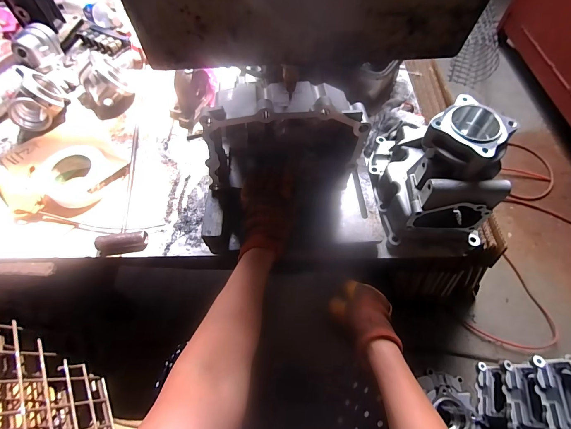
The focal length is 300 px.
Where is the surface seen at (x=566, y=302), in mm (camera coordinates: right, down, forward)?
(948, 298, 1024)

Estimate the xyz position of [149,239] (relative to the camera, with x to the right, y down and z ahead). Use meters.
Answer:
(-0.243, 0.044, 0.544)

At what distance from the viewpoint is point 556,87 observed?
135.9 centimetres

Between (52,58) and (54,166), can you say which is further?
(52,58)

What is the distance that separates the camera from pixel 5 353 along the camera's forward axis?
0.55 m

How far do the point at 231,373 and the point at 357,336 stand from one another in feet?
0.76

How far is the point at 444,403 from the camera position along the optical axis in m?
0.73

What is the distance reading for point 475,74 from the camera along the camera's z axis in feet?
5.16

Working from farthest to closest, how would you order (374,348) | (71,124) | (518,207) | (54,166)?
(518,207), (71,124), (54,166), (374,348)

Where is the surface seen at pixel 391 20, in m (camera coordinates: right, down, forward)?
(0.085, -0.156, 0.244)

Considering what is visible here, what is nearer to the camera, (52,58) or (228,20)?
(228,20)

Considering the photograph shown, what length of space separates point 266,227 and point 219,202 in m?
0.10

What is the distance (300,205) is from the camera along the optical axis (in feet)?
1.83

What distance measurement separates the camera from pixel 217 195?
1.662ft

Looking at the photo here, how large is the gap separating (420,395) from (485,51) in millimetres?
1895

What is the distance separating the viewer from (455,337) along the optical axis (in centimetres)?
93.4

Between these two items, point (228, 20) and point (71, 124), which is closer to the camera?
point (228, 20)

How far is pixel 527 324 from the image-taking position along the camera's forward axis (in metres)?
0.97

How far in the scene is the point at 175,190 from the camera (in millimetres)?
605

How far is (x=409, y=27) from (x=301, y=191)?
1.085ft

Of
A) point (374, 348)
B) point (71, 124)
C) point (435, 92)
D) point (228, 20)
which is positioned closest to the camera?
point (228, 20)

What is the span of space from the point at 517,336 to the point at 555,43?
1304 mm

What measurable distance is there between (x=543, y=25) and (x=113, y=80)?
185.3 centimetres
